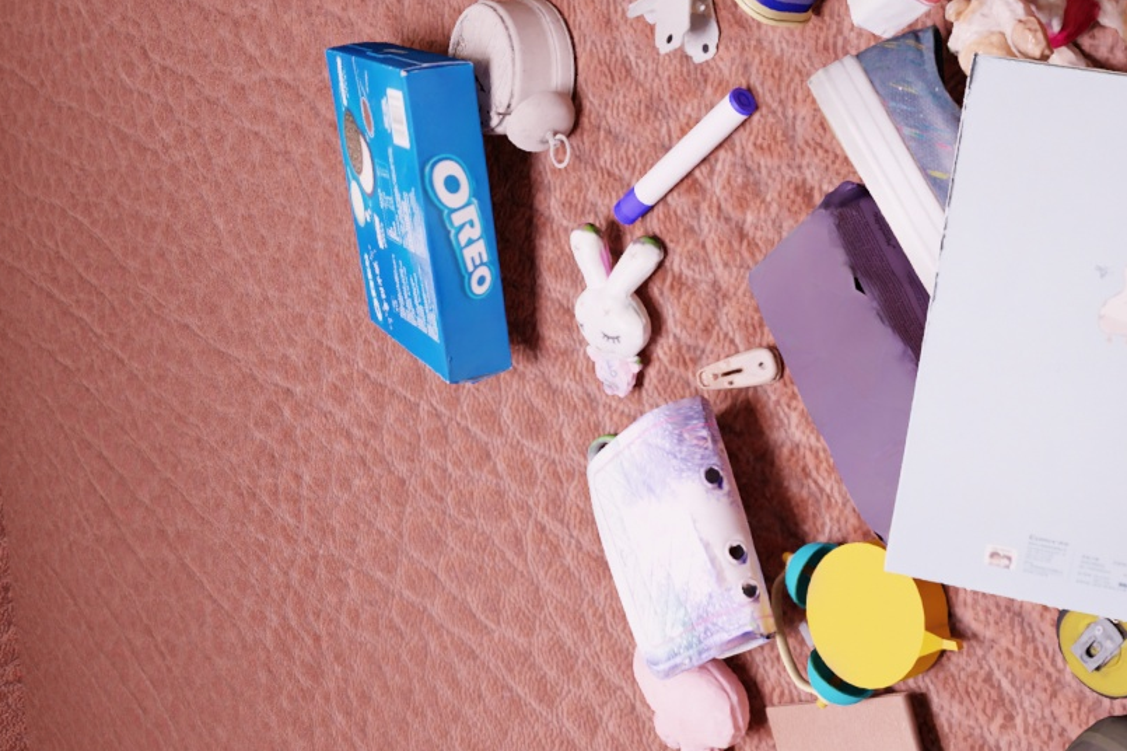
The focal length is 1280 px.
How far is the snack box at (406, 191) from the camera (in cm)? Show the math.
Opposite edges: (396, 44), (452, 383)
Real size: about 26.9 cm
Size in the image = sqrt((452 - 396)^2 + (383 - 44)^2) = 344 px
Depth = focal length * real size / size in the image = 1280 * 26.9 / 344 = 100.1 cm
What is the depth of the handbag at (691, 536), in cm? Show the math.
Opposite edges: (638, 417), (718, 659)
Real size: about 16.5 cm
Size in the image = sqrt((718 - 638)^2 + (659 - 417)^2) = 255 px
Depth = focal length * real size / size in the image = 1280 * 16.5 / 255 = 82.8 cm
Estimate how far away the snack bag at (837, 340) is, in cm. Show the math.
Opposite edges: (754, 266), (888, 534)
Real size: about 16.7 cm
Size in the image = sqrt((888 - 754)^2 + (534 - 266)^2) = 300 px
Depth = focal length * real size / size in the image = 1280 * 16.7 / 300 = 71.3 cm
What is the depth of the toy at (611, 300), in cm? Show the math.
Opposite edges: (645, 236), (618, 397)
Real size: about 11.5 cm
Size in the image = sqrt((645 - 618)^2 + (397 - 236)^2) = 163 px
Depth = focal length * real size / size in the image = 1280 * 11.5 / 163 = 90.3 cm
